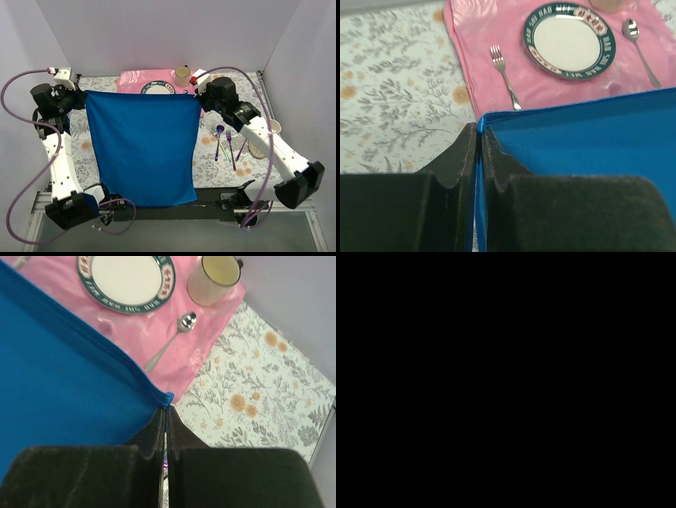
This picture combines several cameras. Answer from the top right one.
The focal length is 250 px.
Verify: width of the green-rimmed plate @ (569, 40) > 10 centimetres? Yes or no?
yes

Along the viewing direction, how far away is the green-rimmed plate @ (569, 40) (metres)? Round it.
about 0.55 metres

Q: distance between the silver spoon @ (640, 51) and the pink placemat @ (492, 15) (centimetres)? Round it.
about 34 centimetres

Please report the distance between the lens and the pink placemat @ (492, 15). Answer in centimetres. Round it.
about 56 centimetres

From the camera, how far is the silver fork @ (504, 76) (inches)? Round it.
about 20 inches

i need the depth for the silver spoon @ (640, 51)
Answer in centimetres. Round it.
about 55 centimetres

